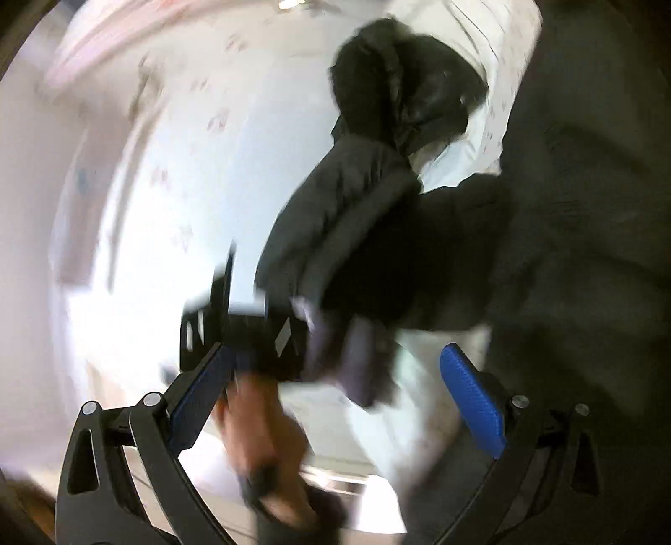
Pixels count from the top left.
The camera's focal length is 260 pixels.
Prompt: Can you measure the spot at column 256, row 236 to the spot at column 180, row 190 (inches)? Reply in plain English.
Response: The spot at column 256, row 236 and the spot at column 180, row 190 are 18 in apart.

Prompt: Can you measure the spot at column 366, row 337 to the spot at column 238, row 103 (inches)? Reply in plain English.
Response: The spot at column 366, row 337 and the spot at column 238, row 103 are 42 in apart.

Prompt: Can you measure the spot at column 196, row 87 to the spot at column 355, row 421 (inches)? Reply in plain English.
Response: The spot at column 196, row 87 and the spot at column 355, row 421 are 58 in apart.

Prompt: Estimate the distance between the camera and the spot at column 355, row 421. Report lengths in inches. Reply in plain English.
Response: In camera coordinates, the spot at column 355, row 421 has a depth of 17 in.

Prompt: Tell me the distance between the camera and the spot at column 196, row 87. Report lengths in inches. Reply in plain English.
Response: The camera sees the spot at column 196, row 87 at a depth of 35 in.

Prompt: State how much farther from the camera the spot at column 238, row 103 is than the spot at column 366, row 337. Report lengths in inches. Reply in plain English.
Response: The depth gap between the spot at column 366, row 337 and the farther spot at column 238, row 103 is 20 in.

